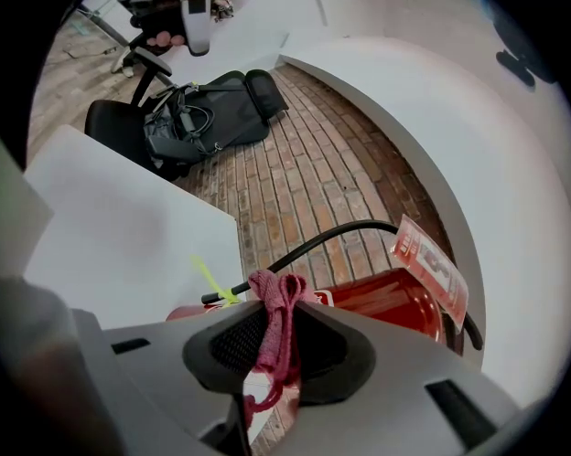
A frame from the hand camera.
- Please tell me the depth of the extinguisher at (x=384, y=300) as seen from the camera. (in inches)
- 4.3 in
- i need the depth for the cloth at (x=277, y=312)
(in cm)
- 9.1 cm
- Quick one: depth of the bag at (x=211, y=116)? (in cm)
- 58.5 cm
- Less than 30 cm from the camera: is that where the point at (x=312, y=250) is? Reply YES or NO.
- NO
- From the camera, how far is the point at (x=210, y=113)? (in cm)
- 58.0 cm
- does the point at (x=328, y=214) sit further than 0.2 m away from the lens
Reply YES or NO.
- YES
